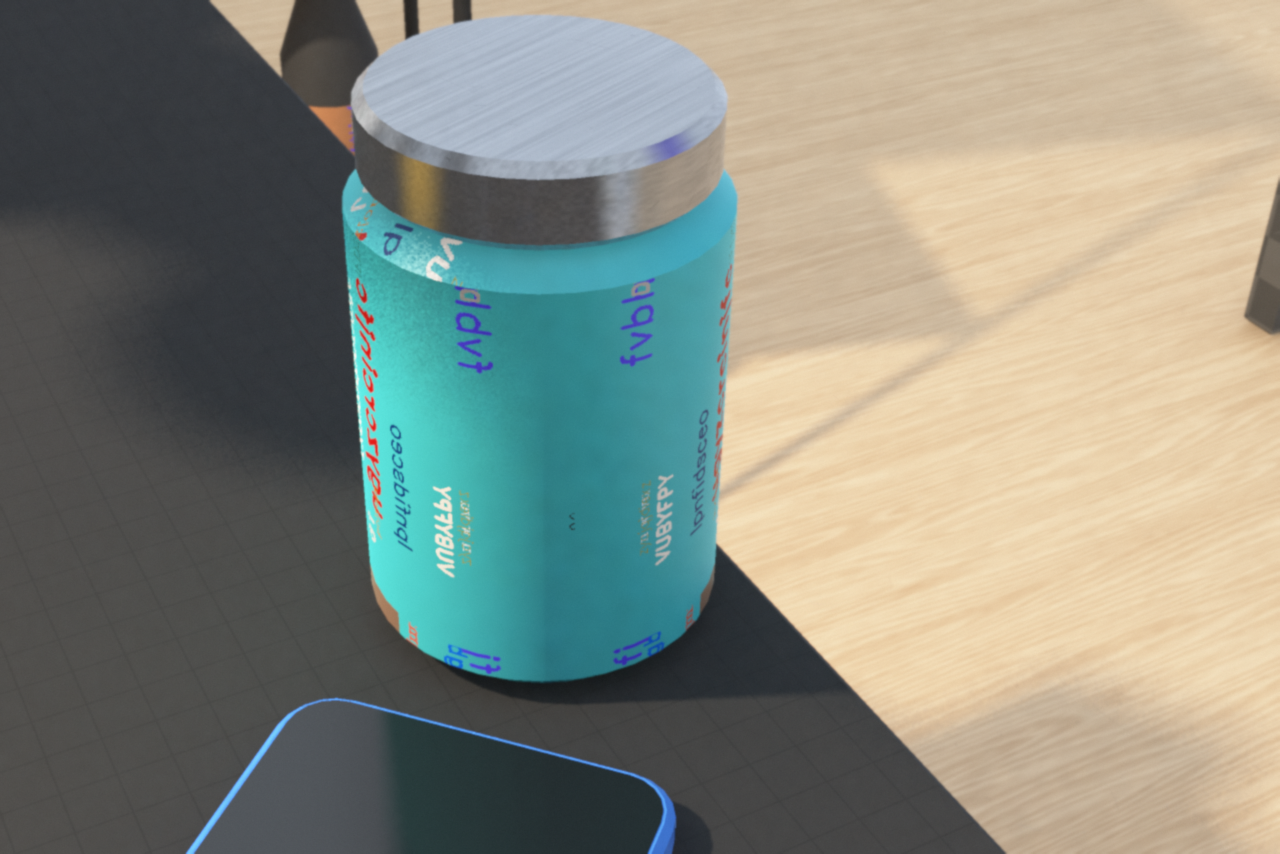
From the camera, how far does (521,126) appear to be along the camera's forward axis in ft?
0.90

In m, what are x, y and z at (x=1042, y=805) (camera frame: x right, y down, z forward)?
(0.264, 0.248, 1.171)

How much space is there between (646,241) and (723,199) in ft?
0.07

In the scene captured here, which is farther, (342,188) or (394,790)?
(342,188)

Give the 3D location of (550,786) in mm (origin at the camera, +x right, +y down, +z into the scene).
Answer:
(-15, 59, 293)

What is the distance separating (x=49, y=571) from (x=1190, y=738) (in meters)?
1.02

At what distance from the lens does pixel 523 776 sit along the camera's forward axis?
295 mm

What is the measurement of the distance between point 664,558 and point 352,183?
0.08 metres

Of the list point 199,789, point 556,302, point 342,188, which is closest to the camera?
point 556,302

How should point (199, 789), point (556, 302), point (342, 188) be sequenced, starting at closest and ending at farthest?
point (556, 302) < point (199, 789) < point (342, 188)

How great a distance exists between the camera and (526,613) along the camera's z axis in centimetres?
30.8

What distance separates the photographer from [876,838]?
29.6 cm

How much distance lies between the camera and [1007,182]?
6.259ft

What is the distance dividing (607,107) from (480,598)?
0.09 m

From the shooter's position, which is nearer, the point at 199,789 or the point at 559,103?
the point at 559,103

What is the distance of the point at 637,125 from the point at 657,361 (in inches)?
1.49

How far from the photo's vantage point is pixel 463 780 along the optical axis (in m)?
0.29

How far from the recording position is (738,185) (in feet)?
6.19

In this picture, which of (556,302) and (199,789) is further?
(199,789)

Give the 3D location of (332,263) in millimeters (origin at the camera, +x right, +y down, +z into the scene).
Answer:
(-77, -41, 448)

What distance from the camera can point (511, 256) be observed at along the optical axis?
0.27 meters

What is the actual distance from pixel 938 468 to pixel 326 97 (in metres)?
0.63

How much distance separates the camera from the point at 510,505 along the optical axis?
0.29 meters
